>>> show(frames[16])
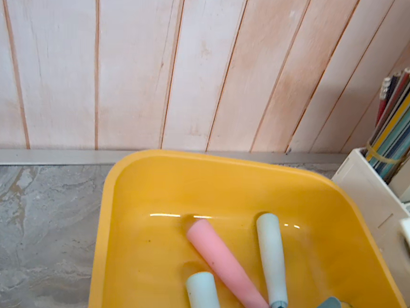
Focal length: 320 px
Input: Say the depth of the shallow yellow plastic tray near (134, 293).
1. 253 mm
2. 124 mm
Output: 1
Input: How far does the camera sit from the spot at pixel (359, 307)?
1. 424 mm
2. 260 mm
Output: 2
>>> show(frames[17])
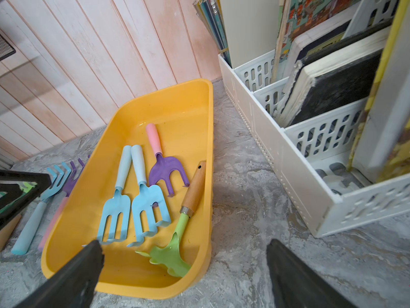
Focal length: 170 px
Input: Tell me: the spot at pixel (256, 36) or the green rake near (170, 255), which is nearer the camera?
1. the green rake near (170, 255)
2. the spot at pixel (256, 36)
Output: 1
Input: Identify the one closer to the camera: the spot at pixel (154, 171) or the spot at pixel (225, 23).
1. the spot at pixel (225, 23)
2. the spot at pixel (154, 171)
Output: 1
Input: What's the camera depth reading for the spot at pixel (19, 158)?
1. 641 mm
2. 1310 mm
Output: 1
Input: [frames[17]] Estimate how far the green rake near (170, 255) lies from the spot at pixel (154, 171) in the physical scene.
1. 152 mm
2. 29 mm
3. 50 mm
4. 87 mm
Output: 1
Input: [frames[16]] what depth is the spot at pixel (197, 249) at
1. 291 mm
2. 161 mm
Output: 1
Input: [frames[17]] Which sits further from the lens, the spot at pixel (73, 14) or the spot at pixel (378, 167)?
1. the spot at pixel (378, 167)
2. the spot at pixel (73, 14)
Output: 2
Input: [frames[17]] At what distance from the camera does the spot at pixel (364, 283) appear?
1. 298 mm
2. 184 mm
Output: 2
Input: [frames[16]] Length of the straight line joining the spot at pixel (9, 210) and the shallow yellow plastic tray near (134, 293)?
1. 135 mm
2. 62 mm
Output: 1
